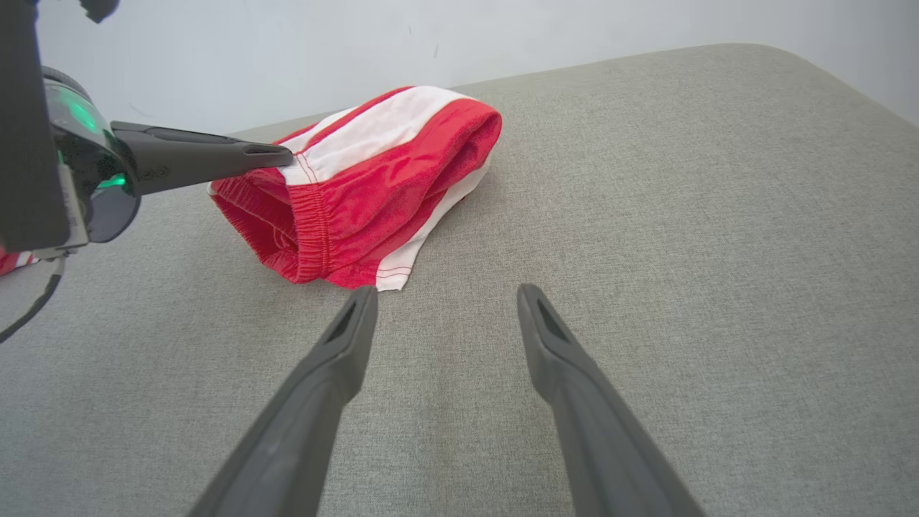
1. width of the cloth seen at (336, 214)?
10.9 centimeters
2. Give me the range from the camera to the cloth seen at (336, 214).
21.2 centimeters
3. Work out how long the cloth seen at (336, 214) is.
18.8 centimeters
